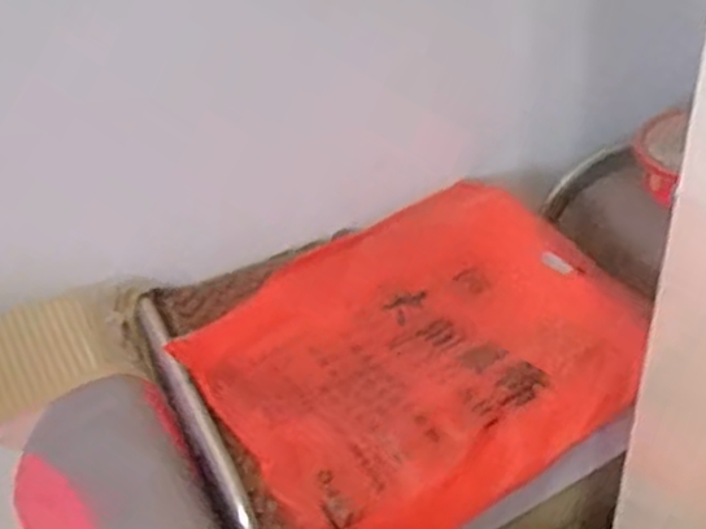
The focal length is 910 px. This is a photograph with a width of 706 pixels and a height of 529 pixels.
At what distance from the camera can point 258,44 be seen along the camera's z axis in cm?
100.0

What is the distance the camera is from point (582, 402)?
905mm

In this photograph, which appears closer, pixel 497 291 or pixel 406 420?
pixel 406 420

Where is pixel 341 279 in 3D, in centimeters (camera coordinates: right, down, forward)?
(-1.3, 1.8, 108.6)

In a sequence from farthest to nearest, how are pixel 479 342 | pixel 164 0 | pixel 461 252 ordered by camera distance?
pixel 461 252
pixel 479 342
pixel 164 0

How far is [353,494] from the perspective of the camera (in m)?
0.857

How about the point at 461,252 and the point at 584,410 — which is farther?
the point at 461,252

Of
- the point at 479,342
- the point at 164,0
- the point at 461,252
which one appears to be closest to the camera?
the point at 164,0

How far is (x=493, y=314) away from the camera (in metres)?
1.009

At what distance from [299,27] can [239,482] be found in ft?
1.667

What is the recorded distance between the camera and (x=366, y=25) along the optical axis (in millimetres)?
1093

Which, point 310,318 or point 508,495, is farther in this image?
point 310,318

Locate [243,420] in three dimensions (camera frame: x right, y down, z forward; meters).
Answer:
(-0.111, 0.159, 0.919)

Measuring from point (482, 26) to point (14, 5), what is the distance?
67.2cm

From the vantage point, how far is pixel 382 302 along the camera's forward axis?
1.053 m

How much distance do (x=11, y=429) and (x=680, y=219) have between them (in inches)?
26.02

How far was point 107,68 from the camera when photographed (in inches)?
32.76

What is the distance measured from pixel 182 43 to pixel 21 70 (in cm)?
21.5

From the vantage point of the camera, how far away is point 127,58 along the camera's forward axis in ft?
2.797

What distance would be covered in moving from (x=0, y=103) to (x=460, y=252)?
1.864 feet

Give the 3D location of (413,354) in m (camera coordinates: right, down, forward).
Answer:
(0.066, 0.099, 0.986)

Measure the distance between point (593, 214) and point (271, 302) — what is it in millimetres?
506

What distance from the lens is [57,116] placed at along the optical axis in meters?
0.830
